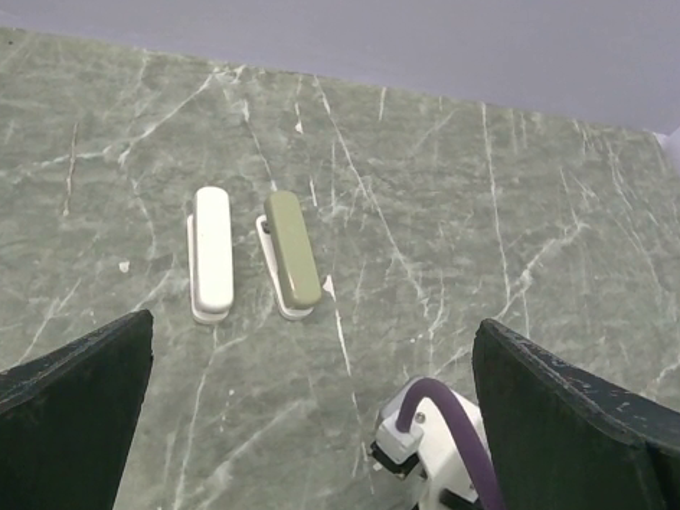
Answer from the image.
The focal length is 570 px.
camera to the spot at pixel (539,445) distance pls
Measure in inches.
The spot at pixel (539,445) sits about 4.0in away.
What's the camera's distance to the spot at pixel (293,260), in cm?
The camera is 46.6cm from the spot at pixel (293,260).
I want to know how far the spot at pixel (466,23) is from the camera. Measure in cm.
Around 65.5cm.
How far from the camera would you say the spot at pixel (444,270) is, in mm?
Roughly 577mm from the viewpoint.
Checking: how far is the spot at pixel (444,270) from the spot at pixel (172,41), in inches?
~14.9in
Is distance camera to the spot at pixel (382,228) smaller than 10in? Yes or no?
no
